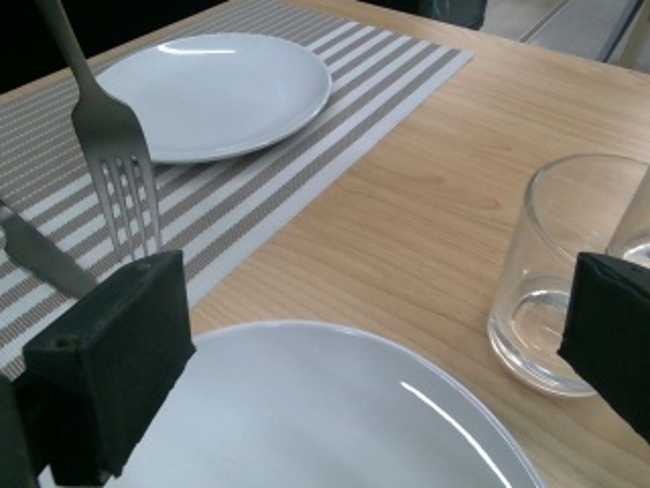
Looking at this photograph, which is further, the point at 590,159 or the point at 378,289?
the point at 378,289

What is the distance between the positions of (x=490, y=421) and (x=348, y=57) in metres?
0.37

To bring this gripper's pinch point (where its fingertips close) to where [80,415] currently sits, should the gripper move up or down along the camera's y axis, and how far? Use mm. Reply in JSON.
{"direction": "down", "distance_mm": 17}

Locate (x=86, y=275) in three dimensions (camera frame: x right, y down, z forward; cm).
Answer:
(-13.5, 1.8, 25.3)

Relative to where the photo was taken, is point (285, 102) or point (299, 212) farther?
point (285, 102)

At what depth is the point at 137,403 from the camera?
0.239 feet

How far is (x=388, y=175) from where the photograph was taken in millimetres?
305

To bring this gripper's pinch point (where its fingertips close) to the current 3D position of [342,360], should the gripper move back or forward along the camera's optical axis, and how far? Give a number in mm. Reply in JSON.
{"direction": "forward", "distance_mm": 80}

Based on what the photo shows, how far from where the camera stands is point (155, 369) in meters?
0.08

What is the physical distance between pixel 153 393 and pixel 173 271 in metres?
0.02

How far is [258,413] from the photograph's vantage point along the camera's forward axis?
0.19 metres

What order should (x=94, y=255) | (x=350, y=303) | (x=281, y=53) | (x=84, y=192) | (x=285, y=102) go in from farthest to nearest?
(x=281, y=53) > (x=285, y=102) > (x=84, y=192) > (x=94, y=255) > (x=350, y=303)

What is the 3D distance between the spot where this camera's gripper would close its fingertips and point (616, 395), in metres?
0.06

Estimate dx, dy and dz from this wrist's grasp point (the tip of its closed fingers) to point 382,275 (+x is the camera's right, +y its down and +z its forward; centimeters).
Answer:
(2.0, 1.1, 13.5)

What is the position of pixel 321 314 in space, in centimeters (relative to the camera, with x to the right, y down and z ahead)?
(-0.1, 3.7, 23.1)

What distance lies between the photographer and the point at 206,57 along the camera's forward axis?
0.42 meters

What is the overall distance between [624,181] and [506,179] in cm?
12.0

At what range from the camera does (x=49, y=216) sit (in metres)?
0.29

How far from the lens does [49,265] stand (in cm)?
25.9

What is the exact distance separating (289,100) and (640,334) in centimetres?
33.5

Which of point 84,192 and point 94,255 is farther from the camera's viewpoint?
point 84,192

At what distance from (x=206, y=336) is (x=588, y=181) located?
177 mm

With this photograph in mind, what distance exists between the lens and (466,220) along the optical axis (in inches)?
10.73

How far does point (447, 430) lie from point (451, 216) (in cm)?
14.2

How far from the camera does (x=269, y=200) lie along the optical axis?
293mm

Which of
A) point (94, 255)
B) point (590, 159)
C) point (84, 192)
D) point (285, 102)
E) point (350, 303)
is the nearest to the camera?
point (590, 159)

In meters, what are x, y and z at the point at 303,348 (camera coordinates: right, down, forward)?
(-0.009, 0.046, 0.195)
